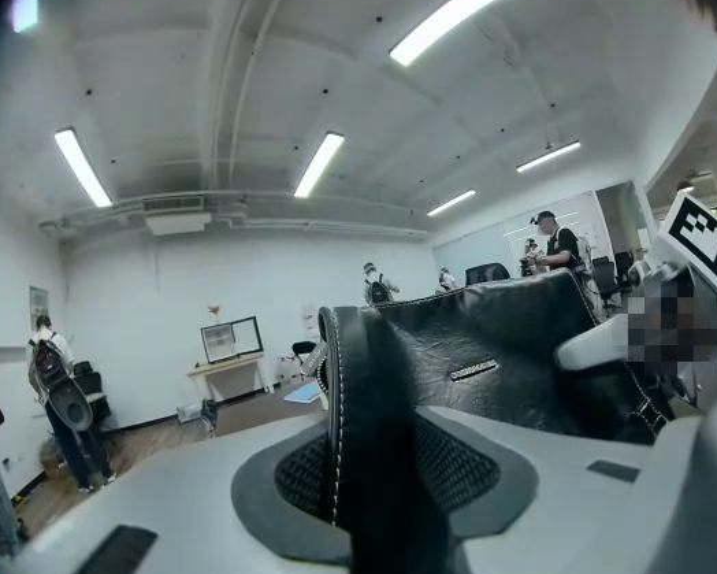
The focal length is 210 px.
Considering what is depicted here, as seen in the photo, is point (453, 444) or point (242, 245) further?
point (242, 245)

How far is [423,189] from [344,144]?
2600 millimetres

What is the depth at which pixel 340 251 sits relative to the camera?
451.3 cm

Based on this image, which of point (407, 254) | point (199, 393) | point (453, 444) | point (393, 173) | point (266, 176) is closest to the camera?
point (453, 444)

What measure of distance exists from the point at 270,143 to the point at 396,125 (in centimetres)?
193.2

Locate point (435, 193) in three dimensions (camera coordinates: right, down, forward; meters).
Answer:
(2.007, -2.535, 5.085)

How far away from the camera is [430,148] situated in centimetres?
348.5

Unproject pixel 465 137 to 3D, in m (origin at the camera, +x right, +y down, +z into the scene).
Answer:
(1.936, -2.900, 3.186)

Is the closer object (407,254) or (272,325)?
(272,325)

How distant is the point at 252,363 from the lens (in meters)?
3.142

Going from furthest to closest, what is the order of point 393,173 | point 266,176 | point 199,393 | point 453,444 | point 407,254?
point 407,254
point 393,173
point 266,176
point 199,393
point 453,444

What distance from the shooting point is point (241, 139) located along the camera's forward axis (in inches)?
95.13

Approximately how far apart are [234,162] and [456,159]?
421.1cm

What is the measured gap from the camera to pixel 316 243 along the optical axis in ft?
14.011

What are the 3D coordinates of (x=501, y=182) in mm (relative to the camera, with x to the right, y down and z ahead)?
(3404, -2652, 4118)

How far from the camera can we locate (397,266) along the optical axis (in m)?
5.234

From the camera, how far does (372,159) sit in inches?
142.46

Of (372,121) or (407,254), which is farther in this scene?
(407,254)

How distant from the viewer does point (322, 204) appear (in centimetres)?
425.8

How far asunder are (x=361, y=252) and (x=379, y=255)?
0.501m

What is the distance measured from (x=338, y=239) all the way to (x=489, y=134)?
377.7cm

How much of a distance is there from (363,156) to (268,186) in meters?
1.801

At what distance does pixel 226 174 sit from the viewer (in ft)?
9.308
